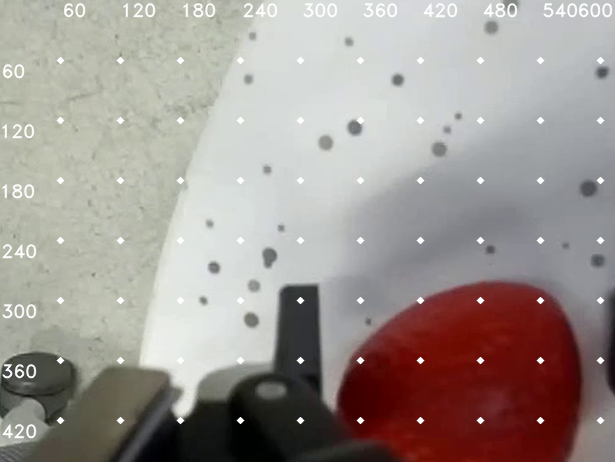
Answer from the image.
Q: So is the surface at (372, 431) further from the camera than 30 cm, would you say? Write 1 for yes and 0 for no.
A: 0
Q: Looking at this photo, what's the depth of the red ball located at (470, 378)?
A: It's roughly 15.4 cm from the lens.
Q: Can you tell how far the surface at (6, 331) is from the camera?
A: Depth: 92.9 cm.
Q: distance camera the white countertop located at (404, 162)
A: About 17.5 cm.
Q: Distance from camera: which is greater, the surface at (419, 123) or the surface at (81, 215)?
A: The more distant is the surface at (81, 215).
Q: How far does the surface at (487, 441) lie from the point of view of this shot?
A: Depth: 15.2 cm.
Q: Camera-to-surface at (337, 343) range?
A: Looks like 18.9 cm.
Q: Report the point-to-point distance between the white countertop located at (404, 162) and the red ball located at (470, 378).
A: I'd say 4.6 cm.
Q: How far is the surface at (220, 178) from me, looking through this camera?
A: The surface at (220, 178) sits about 18.8 cm away.
